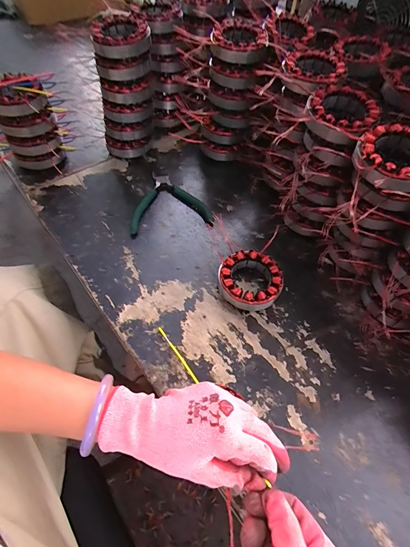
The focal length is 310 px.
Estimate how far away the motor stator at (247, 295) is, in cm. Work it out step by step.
Edge pixels: (218, 280), (283, 280)
Actual span parallel to the image plane ≈ 9.2 cm
Span in pixels = 283 − 218 = 65 px
Distance = focal length × actual span / span in pixels = 310 × 9.2 / 65 = 43.9 cm
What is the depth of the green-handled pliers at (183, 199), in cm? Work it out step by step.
Edge pixels: (131, 218), (214, 218)
Actual span parallel to the image plane ≈ 13.9 cm
Span in pixels = 214 − 131 = 83 px
Distance = focal length × actual span / span in pixels = 310 × 13.9 / 83 = 51.9 cm
